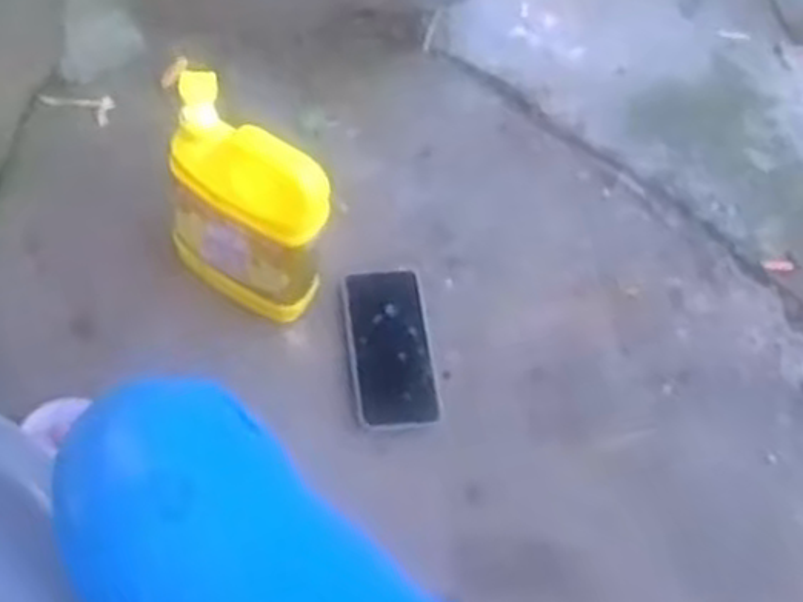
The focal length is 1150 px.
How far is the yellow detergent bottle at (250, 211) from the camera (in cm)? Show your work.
Edge pixels: (182, 66), (293, 322)
Physical span across the line of sight ≈ 24.5 cm
Apparent span = √((293 - 182)² + (322 - 66)²) = 279 px
Depth = focal length × physical span / apparent span = 1150 × 24.5 / 279 = 101.0 cm
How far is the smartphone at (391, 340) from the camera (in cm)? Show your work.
Edge pixels: (377, 272), (399, 428)
Physical span across the line of sight ≈ 14.7 cm
Apparent span = √((399 - 377)² + (428 - 272)²) = 158 px
Depth = focal length × physical span / apparent span = 1150 × 14.7 / 158 = 107.0 cm
